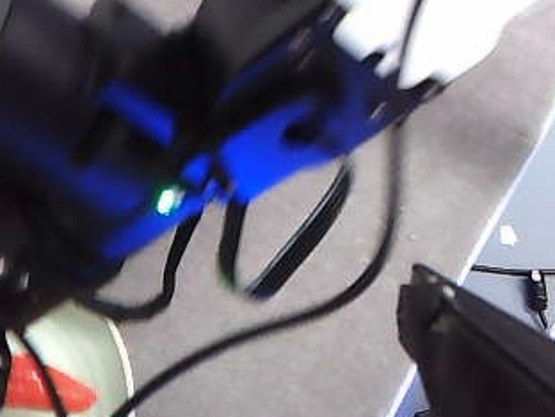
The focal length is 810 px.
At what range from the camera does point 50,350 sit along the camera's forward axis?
43.3 cm

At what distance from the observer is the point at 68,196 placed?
243mm

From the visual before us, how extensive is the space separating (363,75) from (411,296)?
4.89 inches

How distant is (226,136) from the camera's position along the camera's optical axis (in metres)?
0.253

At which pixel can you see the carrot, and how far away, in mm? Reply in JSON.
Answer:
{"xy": [40, 384], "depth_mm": 392}

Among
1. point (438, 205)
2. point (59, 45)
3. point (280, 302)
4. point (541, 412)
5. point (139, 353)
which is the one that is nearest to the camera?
point (541, 412)

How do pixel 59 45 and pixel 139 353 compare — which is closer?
pixel 59 45

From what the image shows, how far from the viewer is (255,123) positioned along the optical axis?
0.250m

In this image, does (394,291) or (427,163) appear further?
(427,163)

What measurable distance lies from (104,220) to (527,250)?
1259mm

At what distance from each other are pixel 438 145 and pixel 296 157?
0.307 metres

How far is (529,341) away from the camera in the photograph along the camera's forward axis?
109mm

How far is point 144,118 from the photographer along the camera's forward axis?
23.9 cm

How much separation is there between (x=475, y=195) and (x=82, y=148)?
353 mm

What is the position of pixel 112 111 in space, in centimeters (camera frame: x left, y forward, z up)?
(4.8, 23.3, 2.8)

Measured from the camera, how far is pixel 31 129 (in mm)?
223

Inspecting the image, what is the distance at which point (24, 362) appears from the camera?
388 millimetres

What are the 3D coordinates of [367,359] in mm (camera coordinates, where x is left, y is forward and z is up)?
(-48, 461, -81)
